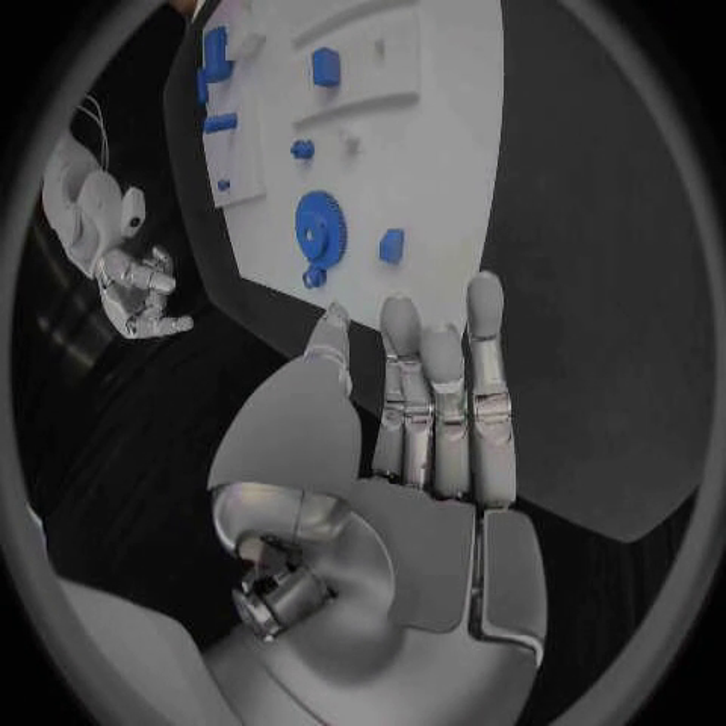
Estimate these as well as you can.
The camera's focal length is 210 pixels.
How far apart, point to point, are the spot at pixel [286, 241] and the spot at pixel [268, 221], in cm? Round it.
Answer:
Just about 4 centimeters.
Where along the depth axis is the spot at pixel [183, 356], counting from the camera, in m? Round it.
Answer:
It's roughly 0.86 meters from the lens.
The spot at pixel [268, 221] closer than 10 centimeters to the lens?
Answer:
no
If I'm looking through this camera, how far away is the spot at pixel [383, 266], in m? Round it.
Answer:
Around 0.17 meters.
